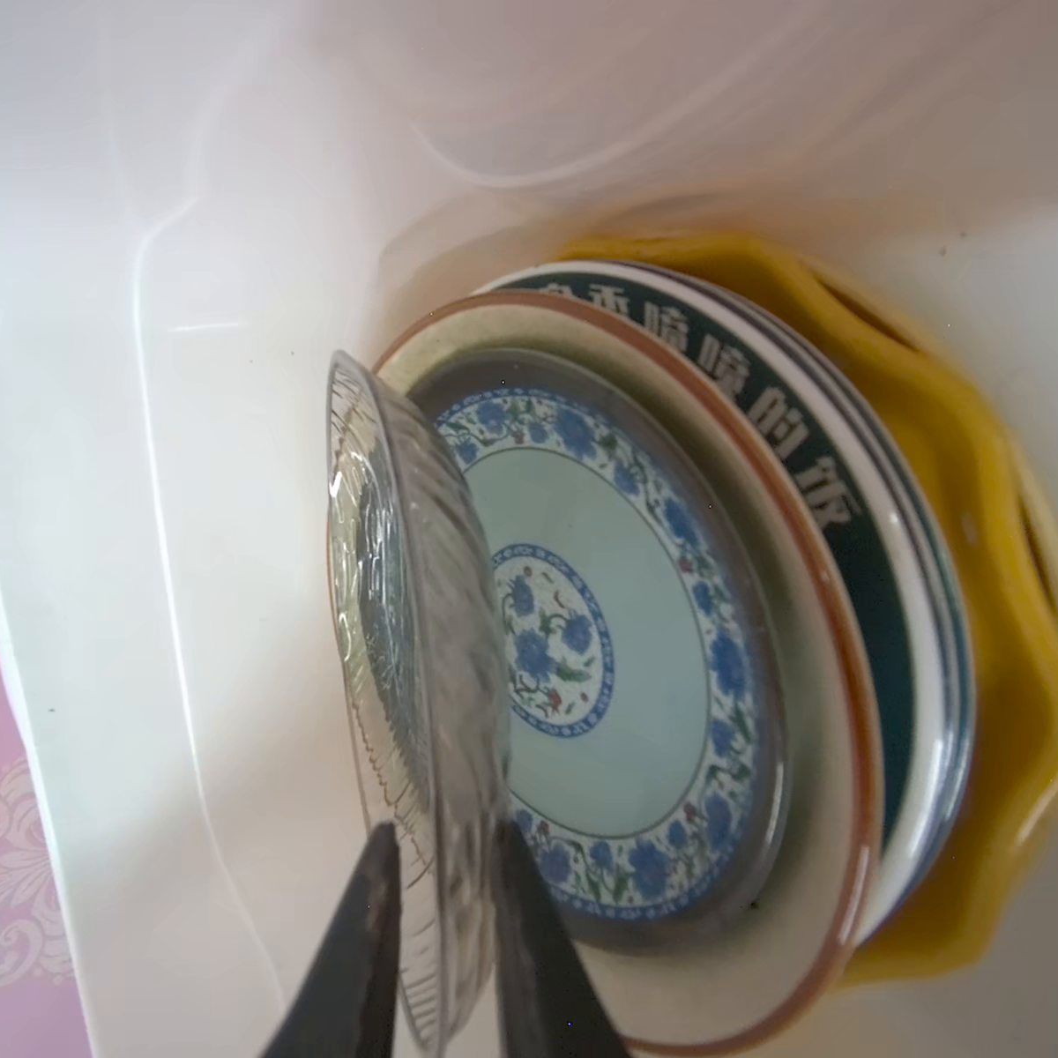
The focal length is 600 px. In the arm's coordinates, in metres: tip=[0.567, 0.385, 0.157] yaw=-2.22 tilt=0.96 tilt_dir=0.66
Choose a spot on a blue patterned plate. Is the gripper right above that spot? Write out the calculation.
Blue patterned plate: pixel (626, 592)
Where the gripper would land: (695, 698)
Error right in the picture ~ -0.021 m
Error up in the picture ~ 0.018 m
Picture right, in the arm's axes = (cos(yaw), sin(yaw)) = (cos(-2.22), sin(-2.22)) = (-0.605, -0.797)
Picture up, in the arm's axes = (-sin(yaw), cos(yaw)) = (0.797, -0.605)
Move = error right * picture right + error up * picture up = -0.021 * (-0.605, -0.797) + 0.018 * (0.797, -0.605) = (0.027, 0.006) m
New position = tip + move = (0.567, 0.385) + (0.027, 0.006) = (0.594, 0.391) m
Length of the move = sqrt(0.027**2 + 0.006**2) = 0.028 m
Lined up (within 0.02 m)? 0.028 >= 0.02, so no
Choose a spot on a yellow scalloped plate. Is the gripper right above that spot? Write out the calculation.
Yellow scalloped plate: pixel (985, 494)
Where the gripper would land: (695, 698)
Error right in the picture ~ 0.039 m
Error up in the picture ~ 0.050 m
Picture right, in the arm's axes = (cos(yaw), sin(yaw)) = (cos(-2.22), sin(-2.22)) = (-0.605, -0.797)
Picture up, in the arm's axes = (-sin(yaw), cos(yaw)) = (0.797, -0.605)
Move = error right * picture right + error up * picture up = 0.039 * (-0.605, -0.797) + 0.050 * (0.797, -0.605) = (0.016, -0.061) m
New position = tip + move = (0.567, 0.385) + (0.016, -0.061) = (0.583, 0.324) m
Length of the move = sqrt(0.016**2 + (-0.061)**2) = 0.063 m
Lined up (within 0.02 m)? 0.063 >= 0.02, so no
